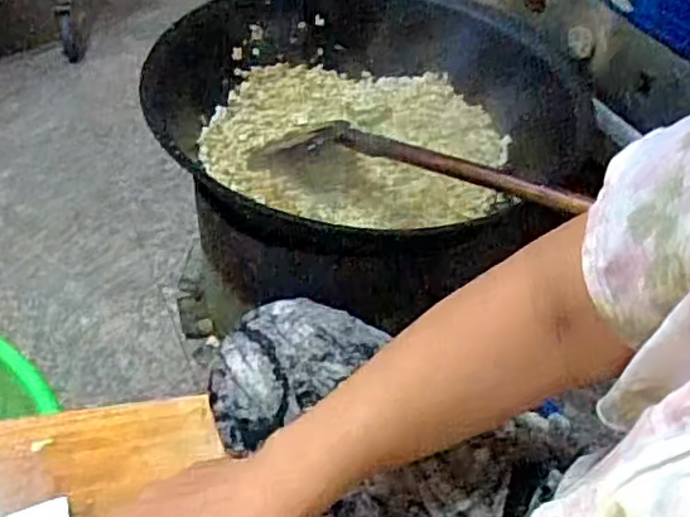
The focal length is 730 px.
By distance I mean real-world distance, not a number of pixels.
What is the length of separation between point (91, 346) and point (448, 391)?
0.761 meters

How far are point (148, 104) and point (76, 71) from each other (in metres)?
0.589

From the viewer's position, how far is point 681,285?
319 mm

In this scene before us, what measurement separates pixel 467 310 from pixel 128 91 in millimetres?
1239

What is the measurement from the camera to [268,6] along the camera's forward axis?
1117mm

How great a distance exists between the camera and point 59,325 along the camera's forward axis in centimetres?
107.0

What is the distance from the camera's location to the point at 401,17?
1.215m

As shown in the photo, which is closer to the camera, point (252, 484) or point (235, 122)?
point (252, 484)

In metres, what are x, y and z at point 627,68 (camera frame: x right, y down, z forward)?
(0.397, -0.267, 1.028)

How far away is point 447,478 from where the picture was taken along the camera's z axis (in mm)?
507

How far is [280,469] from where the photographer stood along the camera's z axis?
1.435 ft

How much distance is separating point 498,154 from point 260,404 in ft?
2.210

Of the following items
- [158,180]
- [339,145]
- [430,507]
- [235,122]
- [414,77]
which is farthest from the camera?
[158,180]

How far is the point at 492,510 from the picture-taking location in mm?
497

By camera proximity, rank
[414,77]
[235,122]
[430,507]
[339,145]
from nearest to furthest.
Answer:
1. [430,507]
2. [339,145]
3. [235,122]
4. [414,77]

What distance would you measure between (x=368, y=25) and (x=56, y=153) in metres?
0.626

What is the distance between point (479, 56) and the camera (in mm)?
1186

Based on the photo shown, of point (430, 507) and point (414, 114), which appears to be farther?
point (414, 114)

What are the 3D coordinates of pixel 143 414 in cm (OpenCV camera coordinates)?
(-15.9, 12.2, 57.8)

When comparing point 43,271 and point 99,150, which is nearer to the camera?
point 43,271

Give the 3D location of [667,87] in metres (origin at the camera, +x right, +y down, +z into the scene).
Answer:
(0.457, -0.242, 1.036)

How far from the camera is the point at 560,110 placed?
1.059 m

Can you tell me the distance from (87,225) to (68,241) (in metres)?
0.051
